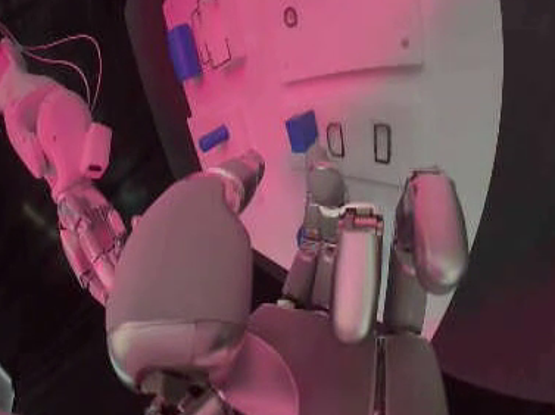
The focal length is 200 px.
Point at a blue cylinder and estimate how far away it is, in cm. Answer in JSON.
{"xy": [184, 52], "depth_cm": 22.1}
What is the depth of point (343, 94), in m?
0.134
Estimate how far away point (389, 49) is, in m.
0.097
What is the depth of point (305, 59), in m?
0.141
